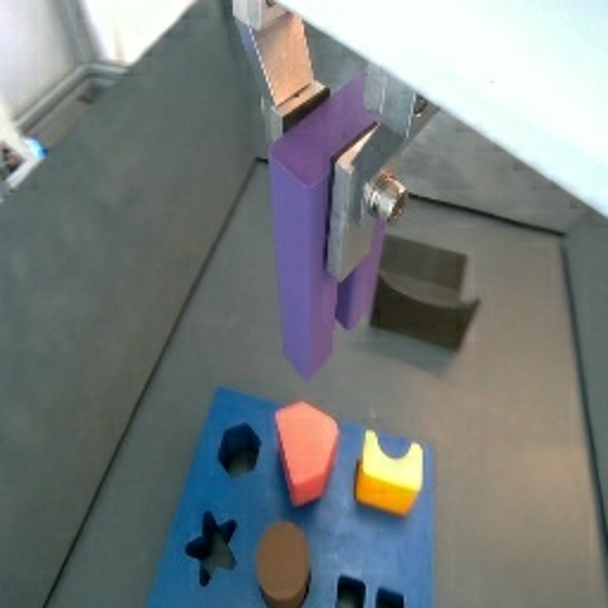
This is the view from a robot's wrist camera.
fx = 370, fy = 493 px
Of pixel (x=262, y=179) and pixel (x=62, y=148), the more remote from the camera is pixel (x=262, y=179).
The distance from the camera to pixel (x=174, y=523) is 33 cm.
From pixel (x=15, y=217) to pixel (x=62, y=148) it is 9 cm.
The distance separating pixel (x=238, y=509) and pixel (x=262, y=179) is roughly 45 cm.
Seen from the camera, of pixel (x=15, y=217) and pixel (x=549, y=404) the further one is pixel (x=549, y=404).
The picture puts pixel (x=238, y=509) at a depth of 34 cm.
